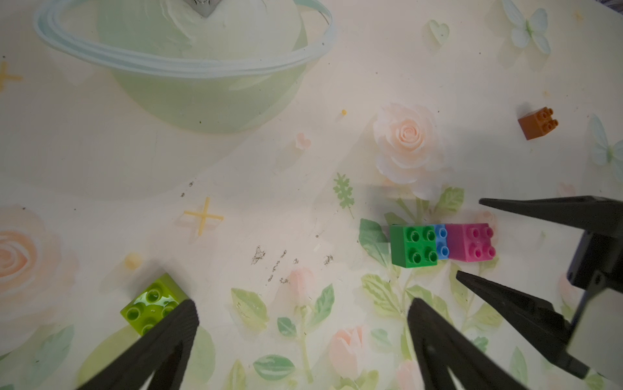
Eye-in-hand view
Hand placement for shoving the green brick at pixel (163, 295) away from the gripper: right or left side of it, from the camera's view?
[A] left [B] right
B

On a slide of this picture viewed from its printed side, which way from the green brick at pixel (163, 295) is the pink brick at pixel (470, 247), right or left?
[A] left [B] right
B

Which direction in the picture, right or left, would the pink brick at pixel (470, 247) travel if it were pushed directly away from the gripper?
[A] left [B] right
B

